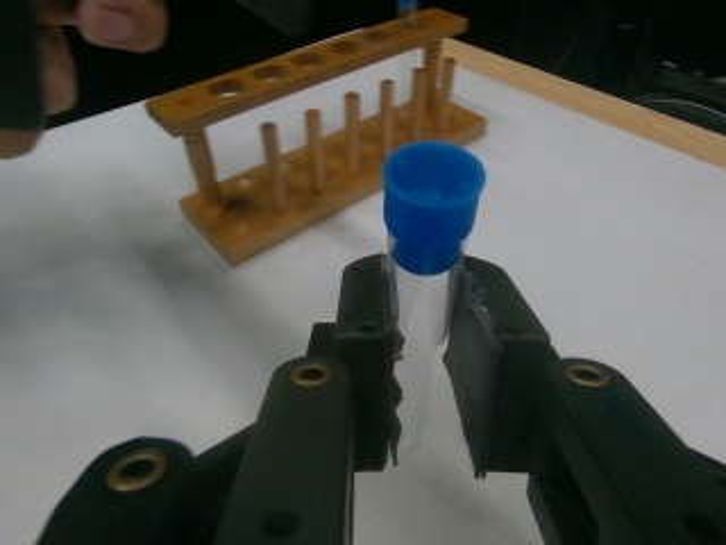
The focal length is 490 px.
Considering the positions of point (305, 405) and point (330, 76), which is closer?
point (305, 405)

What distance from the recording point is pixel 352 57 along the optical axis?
1.054 ft

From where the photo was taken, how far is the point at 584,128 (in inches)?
16.34

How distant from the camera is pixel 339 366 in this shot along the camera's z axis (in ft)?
0.238

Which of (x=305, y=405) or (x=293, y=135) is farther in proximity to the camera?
(x=293, y=135)

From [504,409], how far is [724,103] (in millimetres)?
2141

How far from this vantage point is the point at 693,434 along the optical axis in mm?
220

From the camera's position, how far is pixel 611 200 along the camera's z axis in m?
0.343

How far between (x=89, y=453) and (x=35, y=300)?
115mm

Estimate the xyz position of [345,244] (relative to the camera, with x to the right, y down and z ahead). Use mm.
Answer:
(-11, -18, 317)

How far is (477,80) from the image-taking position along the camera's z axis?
1.587ft

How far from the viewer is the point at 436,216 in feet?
0.209

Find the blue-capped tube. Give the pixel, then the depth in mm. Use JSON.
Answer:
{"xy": [427, 271], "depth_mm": 73}

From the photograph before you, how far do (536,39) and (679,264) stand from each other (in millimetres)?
1320

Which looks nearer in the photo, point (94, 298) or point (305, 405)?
point (305, 405)

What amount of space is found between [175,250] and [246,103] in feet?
0.338

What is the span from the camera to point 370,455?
0.082m

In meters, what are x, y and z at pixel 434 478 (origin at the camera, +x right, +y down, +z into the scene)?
(0.031, 0.088, 0.209)
